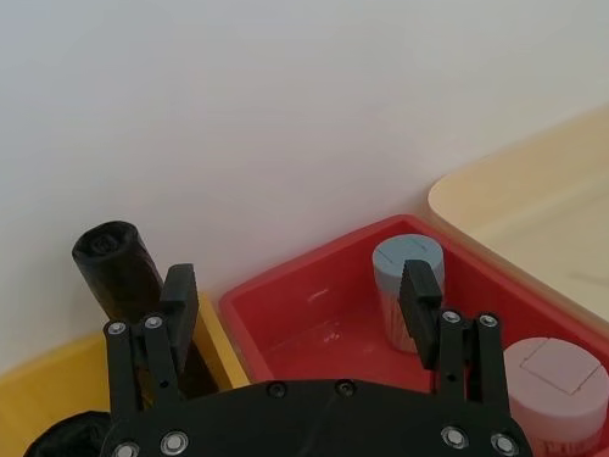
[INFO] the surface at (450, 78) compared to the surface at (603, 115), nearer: The surface at (450, 78)
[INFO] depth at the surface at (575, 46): 468 millimetres
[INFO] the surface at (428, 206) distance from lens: 432 millimetres
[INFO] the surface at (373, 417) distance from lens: 110 millimetres
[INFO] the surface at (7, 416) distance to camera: 344 millimetres
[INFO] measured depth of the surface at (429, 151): 439 millimetres
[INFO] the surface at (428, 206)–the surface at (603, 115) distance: 240 millimetres
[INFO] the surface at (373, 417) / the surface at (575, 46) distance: 484 millimetres
